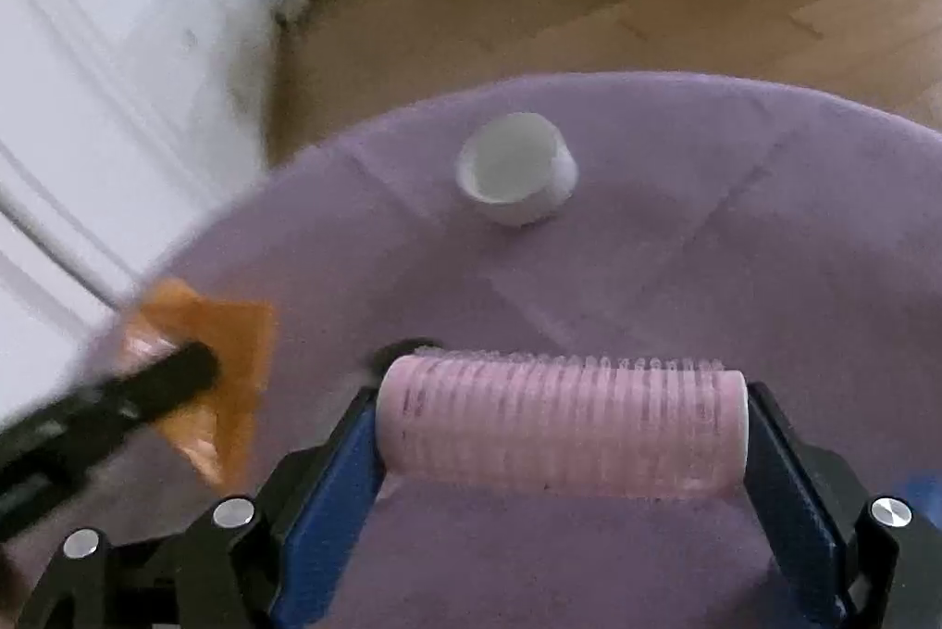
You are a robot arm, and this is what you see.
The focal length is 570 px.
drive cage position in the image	No drive cage in view.
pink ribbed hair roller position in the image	<562, 427>
